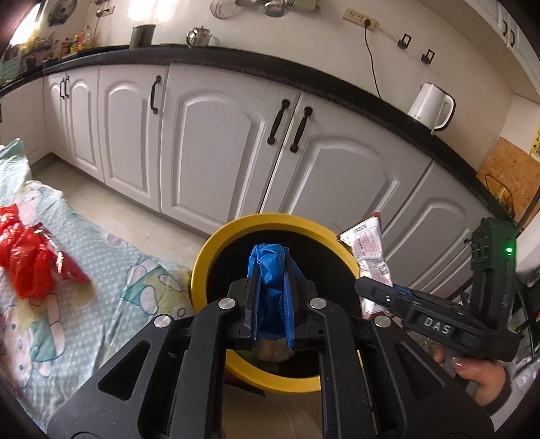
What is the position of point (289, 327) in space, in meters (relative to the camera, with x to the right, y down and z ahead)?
(0.008, 0.042, 0.071)

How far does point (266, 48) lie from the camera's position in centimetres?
79.4

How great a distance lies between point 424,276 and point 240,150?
0.87 m

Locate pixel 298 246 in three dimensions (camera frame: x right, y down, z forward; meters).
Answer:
(0.052, 0.055, 0.367)

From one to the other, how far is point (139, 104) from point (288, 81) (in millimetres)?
501

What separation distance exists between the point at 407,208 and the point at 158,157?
84.0cm

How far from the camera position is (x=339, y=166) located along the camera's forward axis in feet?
1.71

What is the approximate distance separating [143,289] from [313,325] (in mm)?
152

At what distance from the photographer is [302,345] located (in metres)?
0.07

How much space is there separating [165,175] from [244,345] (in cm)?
74.5

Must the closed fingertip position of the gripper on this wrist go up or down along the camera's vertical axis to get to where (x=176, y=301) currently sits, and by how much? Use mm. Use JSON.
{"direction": "down", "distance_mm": 42}

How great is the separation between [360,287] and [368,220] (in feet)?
0.24

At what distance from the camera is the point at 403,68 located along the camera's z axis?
66.3 cm

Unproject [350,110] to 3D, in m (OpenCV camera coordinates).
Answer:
(0.193, -0.250, 0.428)

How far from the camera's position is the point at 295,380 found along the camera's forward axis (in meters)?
0.17

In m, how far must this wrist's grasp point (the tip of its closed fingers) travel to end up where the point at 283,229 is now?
0.22

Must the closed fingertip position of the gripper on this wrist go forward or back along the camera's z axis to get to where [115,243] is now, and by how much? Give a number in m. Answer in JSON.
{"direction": "forward", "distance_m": 0.049}

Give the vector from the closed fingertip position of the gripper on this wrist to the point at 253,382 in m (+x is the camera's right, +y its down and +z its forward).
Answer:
(-0.015, 0.127, 0.022)

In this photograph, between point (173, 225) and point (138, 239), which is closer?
point (138, 239)

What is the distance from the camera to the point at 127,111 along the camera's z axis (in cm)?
55.3

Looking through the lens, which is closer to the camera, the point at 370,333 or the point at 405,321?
the point at 370,333

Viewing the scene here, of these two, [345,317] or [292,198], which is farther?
[292,198]

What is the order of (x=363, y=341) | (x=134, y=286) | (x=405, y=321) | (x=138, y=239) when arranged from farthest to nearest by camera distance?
1. (x=138, y=239)
2. (x=134, y=286)
3. (x=405, y=321)
4. (x=363, y=341)

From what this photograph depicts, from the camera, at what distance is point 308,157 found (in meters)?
0.53

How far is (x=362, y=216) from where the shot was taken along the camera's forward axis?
0.59 meters

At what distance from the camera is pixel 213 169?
2.041ft

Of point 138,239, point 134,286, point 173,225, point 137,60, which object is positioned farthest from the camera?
point 173,225
